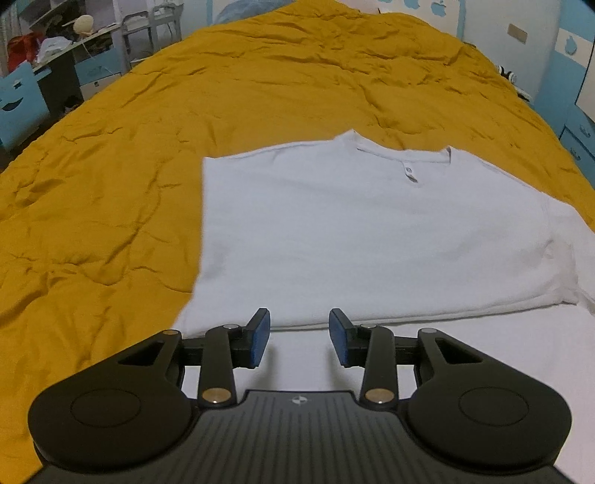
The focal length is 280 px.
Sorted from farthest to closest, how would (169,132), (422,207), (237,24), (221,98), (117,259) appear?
1. (237,24)
2. (221,98)
3. (169,132)
4. (422,207)
5. (117,259)

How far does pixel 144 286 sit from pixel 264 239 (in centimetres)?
12.1

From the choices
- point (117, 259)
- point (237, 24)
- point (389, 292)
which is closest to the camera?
point (389, 292)

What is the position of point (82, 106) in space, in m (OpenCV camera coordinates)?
(-0.595, -0.395, 0.509)

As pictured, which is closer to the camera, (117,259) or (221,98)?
(117,259)

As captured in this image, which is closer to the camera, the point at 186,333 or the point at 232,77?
the point at 186,333

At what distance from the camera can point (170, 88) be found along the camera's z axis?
562 millimetres

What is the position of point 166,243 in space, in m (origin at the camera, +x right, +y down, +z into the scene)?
(-0.132, -0.006, 0.256)

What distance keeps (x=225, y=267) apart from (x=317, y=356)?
10.2 centimetres

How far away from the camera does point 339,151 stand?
1.104 feet

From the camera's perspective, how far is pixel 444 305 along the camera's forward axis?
0.646 ft

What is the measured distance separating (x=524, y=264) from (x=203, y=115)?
53.2 centimetres

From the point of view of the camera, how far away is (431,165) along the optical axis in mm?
337

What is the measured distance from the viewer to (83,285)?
0.216 meters

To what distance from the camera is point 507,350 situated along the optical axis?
165 millimetres

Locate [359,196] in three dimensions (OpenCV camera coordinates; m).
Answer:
(0.065, -0.057, 0.285)

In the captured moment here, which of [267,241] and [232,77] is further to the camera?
[232,77]

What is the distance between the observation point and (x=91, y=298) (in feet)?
0.685

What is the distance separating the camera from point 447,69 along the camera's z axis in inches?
28.94

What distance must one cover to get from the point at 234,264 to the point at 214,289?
28mm

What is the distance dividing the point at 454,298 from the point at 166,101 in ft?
2.071

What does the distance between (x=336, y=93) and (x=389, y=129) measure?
0.557 feet

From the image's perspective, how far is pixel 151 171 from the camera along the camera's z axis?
0.325 m
